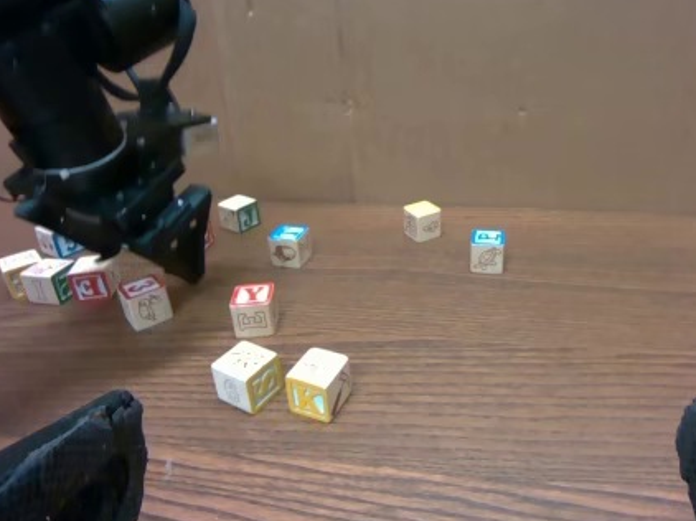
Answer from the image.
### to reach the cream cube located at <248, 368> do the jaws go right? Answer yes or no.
No

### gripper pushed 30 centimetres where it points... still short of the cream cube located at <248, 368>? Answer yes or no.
No

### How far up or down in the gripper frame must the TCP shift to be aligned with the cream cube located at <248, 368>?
15.0 centimetres down

